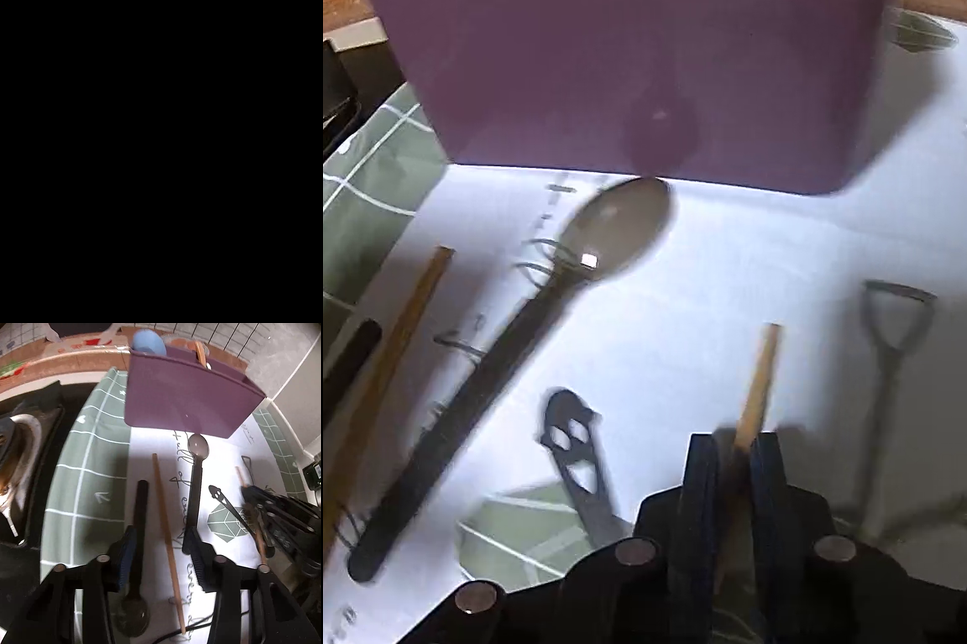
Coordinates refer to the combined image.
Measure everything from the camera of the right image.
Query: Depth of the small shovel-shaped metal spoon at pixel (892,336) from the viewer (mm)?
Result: 137 millimetres
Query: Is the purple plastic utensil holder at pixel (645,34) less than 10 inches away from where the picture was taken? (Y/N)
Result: Y
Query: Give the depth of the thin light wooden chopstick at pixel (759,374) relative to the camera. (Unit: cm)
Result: 13.9 centimetres
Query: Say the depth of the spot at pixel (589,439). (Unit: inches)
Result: 5.5 inches
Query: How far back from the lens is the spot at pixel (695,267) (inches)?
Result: 6.4 inches
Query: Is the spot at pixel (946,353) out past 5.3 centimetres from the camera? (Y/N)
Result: Y
